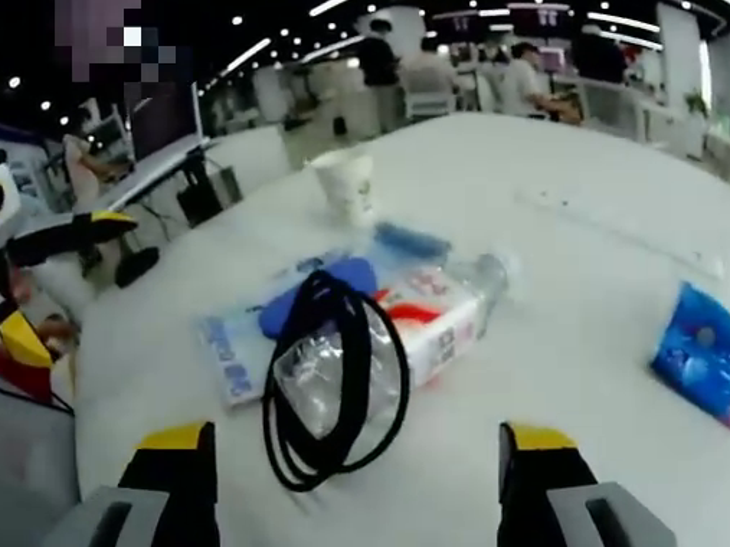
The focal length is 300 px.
Does the camera see the point at (225, 219) from a shorter distance than the point at (353, 114)?
Yes

What distance is the point at (359, 475) from the camera at?
13.6 cm

Is it more than 49 cm from the camera to the point at (101, 350)?
No

Can you tell how far the point at (225, 277) is from the camera?
33.1 cm

Distance of the point at (282, 338) from the lens?
17.9 cm

Any idea how far the point at (359, 475) is from the point at (425, 389)?
6.5 cm

Guess how far the point at (425, 389) is from the lens.
17.2 cm

